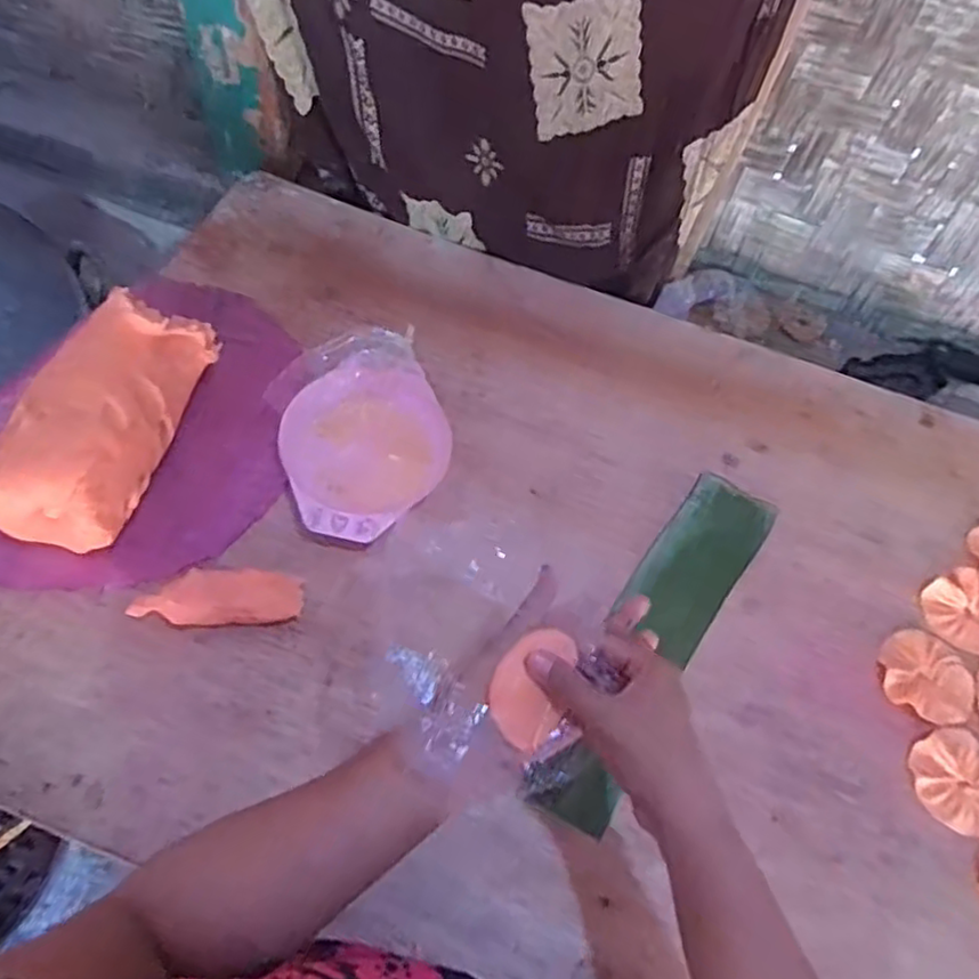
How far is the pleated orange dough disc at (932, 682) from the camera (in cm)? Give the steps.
Edges: (926, 632), (926, 721)
Physical size ≈ 7.3 cm
Size in pixels = 721 - 632 = 89 px
Focal length ≈ 750 px
Distance from the camera = focal length × physical size / size in pixels = 750 × 7.3 / 89 = 61.5 cm
